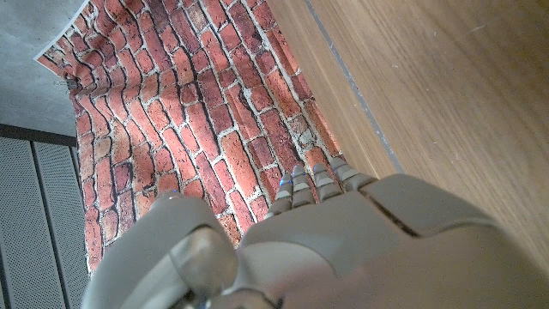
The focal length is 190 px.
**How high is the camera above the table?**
13.7 centimeters

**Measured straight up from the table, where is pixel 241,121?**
22.9 centimeters

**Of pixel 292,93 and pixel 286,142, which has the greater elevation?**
pixel 286,142

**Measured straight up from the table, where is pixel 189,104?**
36.3 centimeters

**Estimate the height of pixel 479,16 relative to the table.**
0.0 centimeters

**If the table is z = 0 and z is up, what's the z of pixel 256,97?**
15.9 centimeters

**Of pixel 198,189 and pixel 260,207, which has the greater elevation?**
pixel 198,189

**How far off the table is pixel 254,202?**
27.8 centimeters

